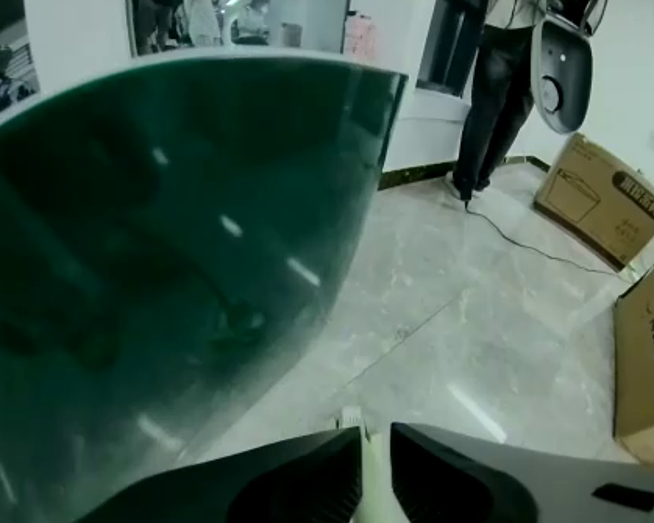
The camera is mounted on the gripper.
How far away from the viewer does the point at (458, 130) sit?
Close to 112 centimetres.
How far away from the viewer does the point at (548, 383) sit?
Close to 42 centimetres.
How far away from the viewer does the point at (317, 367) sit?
Close to 50 centimetres.
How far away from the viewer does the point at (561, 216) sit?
Close to 102 centimetres.
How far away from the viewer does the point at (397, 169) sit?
Close to 107 centimetres.
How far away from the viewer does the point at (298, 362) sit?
Close to 51 centimetres.
